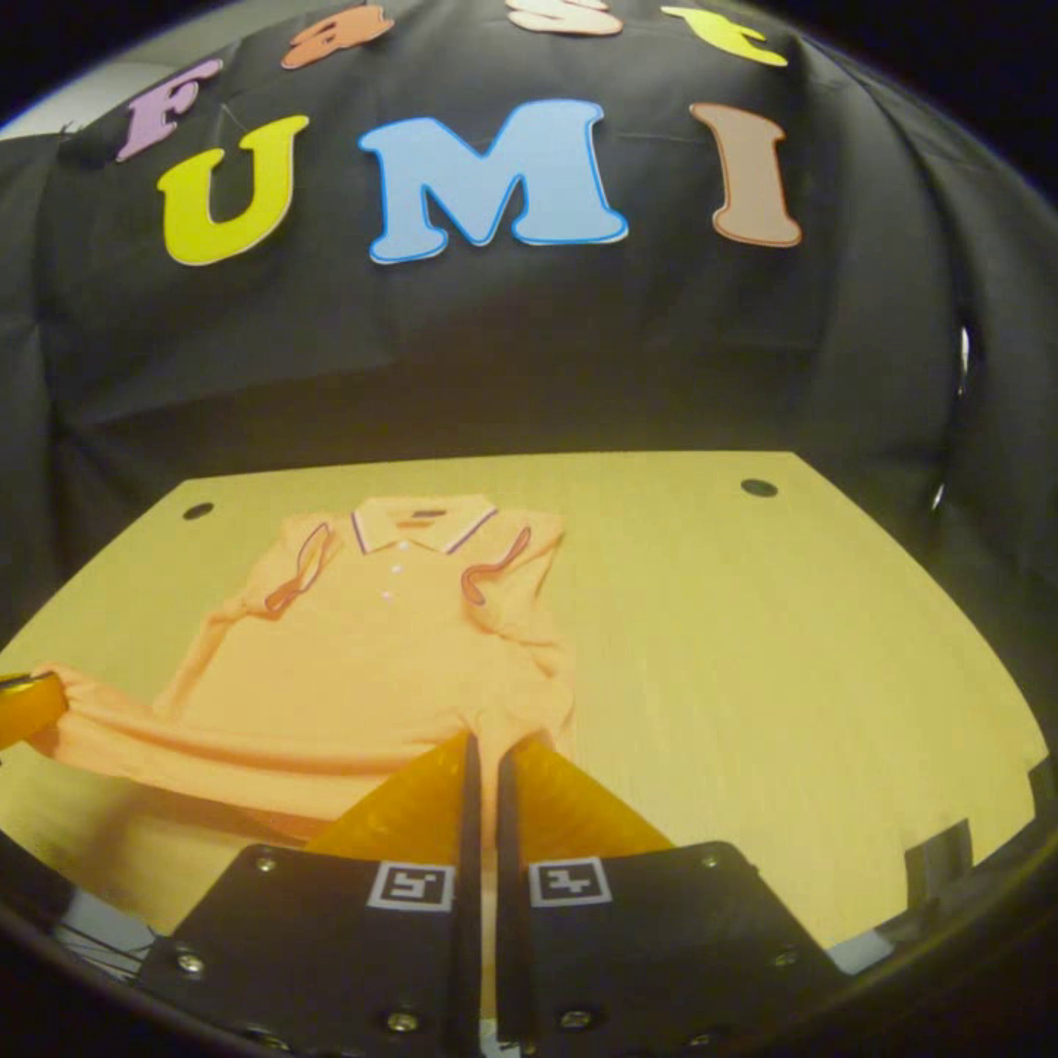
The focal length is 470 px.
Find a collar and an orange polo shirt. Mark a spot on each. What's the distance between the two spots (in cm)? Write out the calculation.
Collar: at (453, 512), depth: about 56.9 cm
Orange polo shirt: at (381, 648), depth: about 38.2 cm
Difference in the image plane: about 15.2 cm
Depth difference = 56.9 - 38.2 = 18.7 cm
Distance = sqrt(difference in the image plane^2 + depth difference^2) = sqrt(15.2^2 + 18.7^2) = 24.1 cm
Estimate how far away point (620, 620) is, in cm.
39.0
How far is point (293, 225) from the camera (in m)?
0.48
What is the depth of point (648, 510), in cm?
55.1
